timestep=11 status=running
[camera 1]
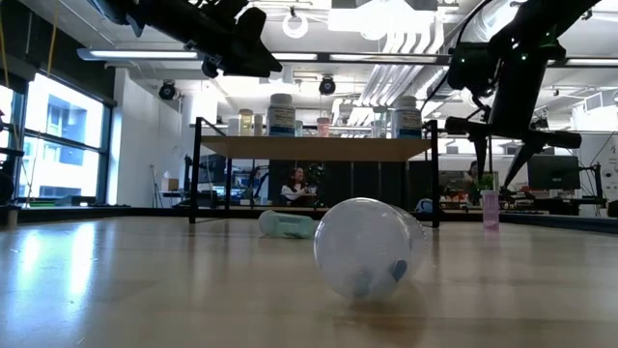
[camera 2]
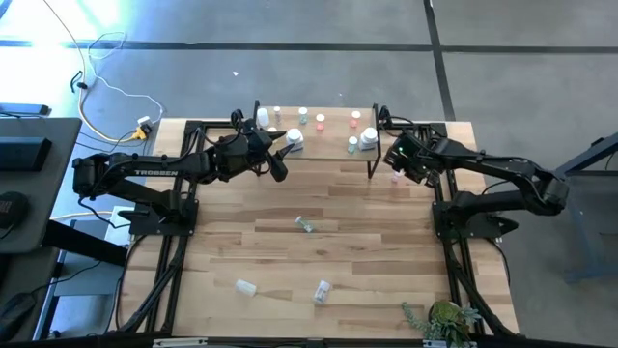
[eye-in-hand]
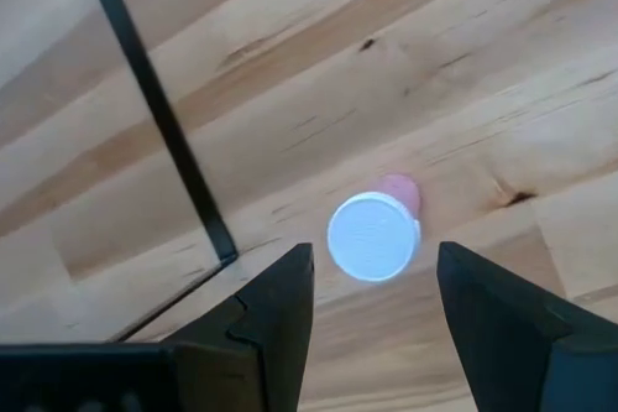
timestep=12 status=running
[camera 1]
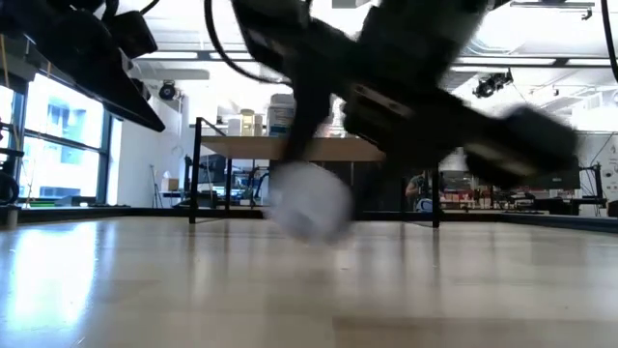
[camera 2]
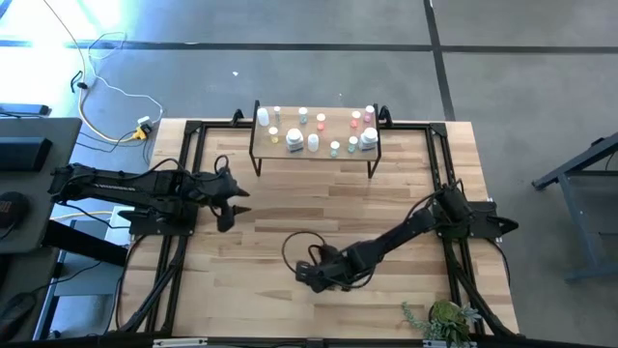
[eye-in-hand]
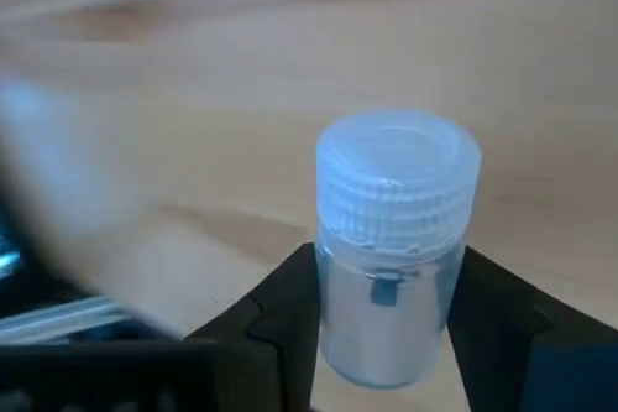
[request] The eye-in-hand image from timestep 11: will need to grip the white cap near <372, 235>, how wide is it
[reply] Just about 2.7 cm.
